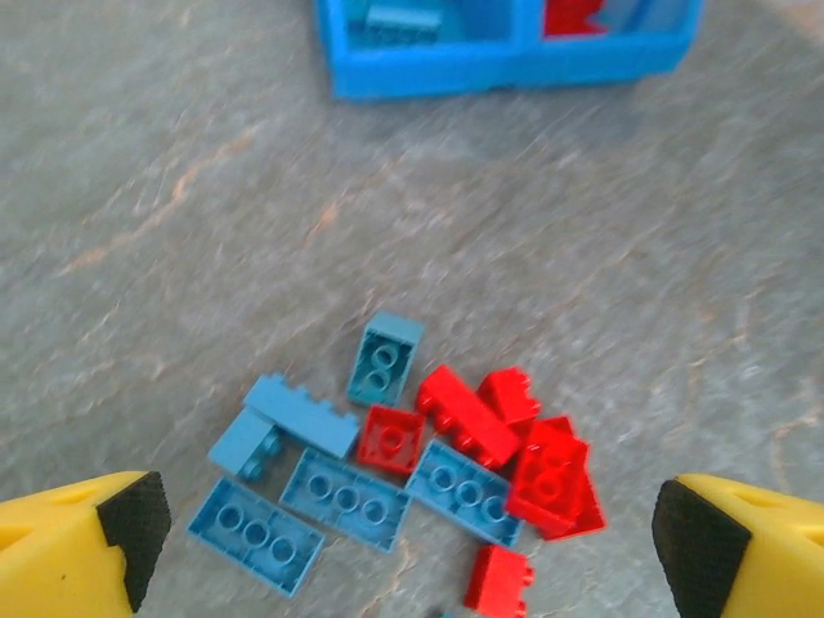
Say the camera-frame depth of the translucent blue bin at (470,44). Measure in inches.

15.5 in

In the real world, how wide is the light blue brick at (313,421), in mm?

21 mm

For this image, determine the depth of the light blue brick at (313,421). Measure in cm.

27.3 cm

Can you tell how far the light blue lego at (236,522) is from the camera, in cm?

26.1 cm

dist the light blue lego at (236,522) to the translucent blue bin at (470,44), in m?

0.371 m

